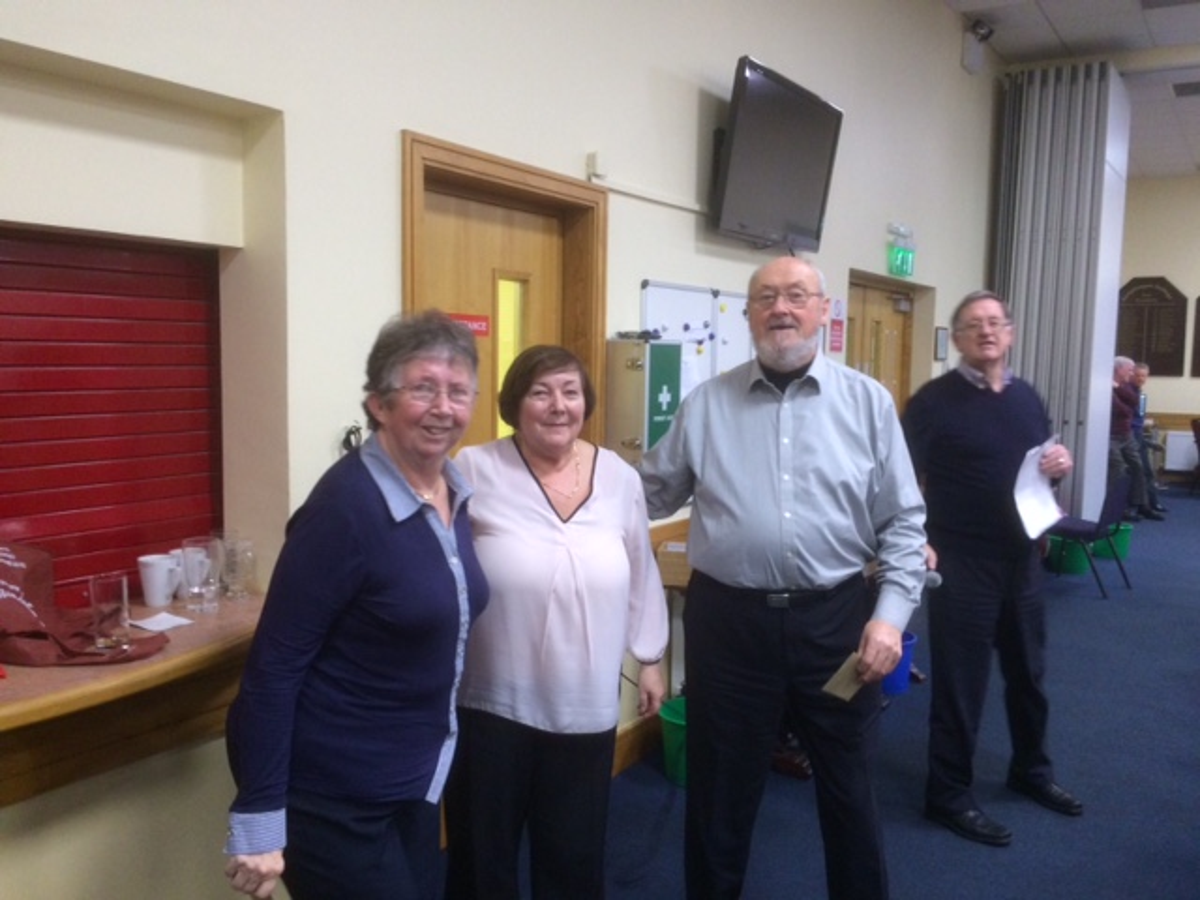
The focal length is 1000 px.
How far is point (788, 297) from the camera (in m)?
2.249
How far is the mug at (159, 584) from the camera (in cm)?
222.0
